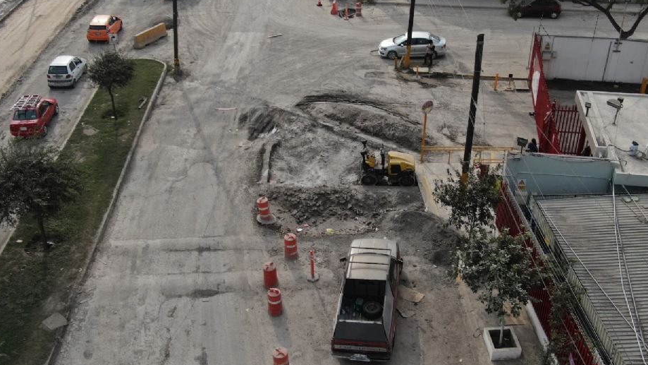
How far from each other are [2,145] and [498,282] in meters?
21.3

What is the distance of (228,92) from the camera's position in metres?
31.7

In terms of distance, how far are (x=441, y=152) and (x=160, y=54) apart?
712 inches

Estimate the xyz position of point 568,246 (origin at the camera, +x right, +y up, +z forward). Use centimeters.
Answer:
(622, -161, 1623)

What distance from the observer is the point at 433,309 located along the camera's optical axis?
18.2 m

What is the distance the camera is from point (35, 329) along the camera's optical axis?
56.9 feet

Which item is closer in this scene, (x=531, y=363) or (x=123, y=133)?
(x=531, y=363)

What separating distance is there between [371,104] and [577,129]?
30.1 feet

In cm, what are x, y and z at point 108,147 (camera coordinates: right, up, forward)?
(-892, 146, 2653)

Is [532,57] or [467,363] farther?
[532,57]

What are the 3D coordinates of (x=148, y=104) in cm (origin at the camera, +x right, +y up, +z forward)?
(-824, 364, 3013)

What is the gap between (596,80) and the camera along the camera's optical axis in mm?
33878

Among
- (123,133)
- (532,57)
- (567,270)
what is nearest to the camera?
(567,270)

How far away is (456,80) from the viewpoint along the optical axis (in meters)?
32.9

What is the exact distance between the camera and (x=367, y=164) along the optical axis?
23.7m

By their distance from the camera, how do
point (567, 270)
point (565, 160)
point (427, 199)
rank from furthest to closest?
point (427, 199) → point (565, 160) → point (567, 270)

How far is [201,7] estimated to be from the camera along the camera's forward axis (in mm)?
42375

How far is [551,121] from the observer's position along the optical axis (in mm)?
25923

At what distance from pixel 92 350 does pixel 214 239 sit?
5600mm

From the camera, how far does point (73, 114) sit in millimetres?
29940

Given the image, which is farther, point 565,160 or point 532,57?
point 532,57

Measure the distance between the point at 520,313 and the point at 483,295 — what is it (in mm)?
2281

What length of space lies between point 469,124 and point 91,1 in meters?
31.8
